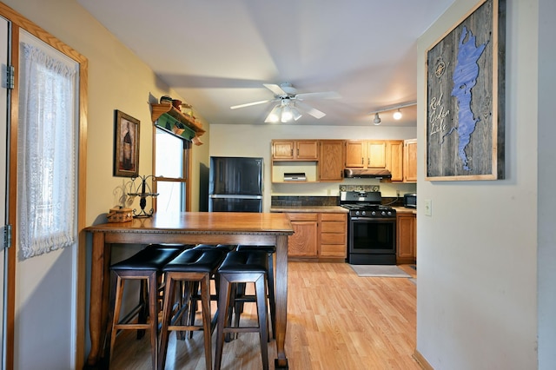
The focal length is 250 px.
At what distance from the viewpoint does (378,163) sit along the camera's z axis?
456cm

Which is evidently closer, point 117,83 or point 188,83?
point 117,83

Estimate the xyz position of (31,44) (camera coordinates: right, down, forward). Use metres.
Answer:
(-1.26, -0.72, 1.29)

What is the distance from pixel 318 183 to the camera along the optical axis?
190 inches

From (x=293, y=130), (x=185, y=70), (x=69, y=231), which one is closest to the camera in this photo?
(x=69, y=231)

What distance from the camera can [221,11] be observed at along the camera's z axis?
1.62m

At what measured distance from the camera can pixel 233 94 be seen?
3072 millimetres

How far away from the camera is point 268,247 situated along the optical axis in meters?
2.22

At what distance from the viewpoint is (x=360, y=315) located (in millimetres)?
2477

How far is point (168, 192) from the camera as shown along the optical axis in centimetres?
319

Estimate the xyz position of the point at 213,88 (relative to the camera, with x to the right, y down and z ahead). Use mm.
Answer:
(-750, -1122, 2908)

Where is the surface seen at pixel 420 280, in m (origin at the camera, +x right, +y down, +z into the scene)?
(1.06, 0.70, 1.86)

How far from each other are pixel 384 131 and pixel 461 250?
12.2 feet

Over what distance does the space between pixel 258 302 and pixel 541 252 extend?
1452 millimetres

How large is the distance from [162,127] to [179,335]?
2.03m

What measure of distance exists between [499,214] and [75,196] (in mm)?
2376

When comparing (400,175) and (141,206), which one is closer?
(141,206)

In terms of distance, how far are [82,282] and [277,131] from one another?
3728 mm

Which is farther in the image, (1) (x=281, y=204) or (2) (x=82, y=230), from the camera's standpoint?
(1) (x=281, y=204)

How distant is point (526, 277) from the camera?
107 cm

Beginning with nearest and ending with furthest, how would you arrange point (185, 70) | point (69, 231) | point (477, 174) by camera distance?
point (477, 174) → point (69, 231) → point (185, 70)

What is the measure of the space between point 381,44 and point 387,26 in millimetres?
241

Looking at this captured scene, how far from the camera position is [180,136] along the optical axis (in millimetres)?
3318
